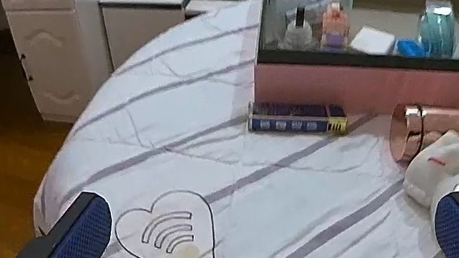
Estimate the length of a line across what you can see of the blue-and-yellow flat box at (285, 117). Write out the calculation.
Real span ~ 8.0 cm
Edge pixels: (249, 116), (348, 120)
Span in pixels = sqrt((348 - 249)**2 + (120 - 116)**2) = 99 px
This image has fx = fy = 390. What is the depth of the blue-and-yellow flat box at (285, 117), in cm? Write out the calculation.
Depth = focal length * real span / span in pixels = 390 * 8.0 / 99 = 31.5 cm
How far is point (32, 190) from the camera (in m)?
1.075
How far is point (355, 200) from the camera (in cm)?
25.5
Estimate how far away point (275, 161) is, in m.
0.285
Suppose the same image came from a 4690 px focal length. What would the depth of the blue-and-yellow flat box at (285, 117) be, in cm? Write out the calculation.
Depth = focal length * real span / span in pixels = 4690 * 8.0 / 99 = 379.0 cm
